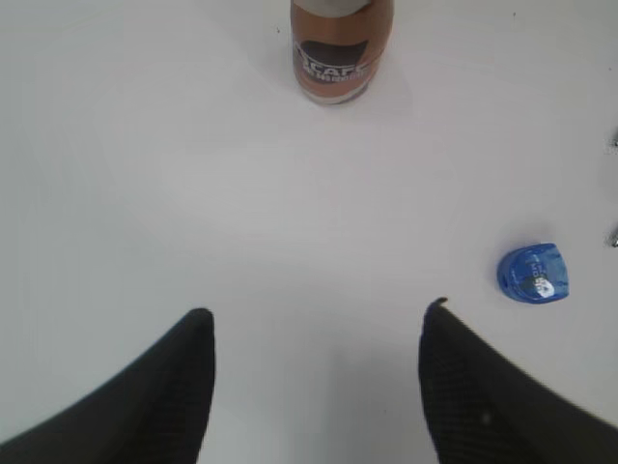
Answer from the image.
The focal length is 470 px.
Q: in the gripper's frame, how should the end effector translate to align with the brown bottle? No need to be exact.
Right: 12 mm; up: 71 mm.
Relative to my gripper, is the blue translucent pencil sharpener on the left or the right?
Right.
how far till the fingertips are even with the blue translucent pencil sharpener
No need to be exact.
168 mm.
Tell me whether the jaws would still fall short of the brown bottle once pushed 71 mm along their axis. (yes/no)
Yes.
